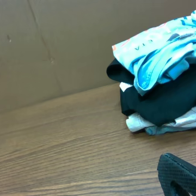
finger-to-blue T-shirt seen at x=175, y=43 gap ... 0.30 metres.
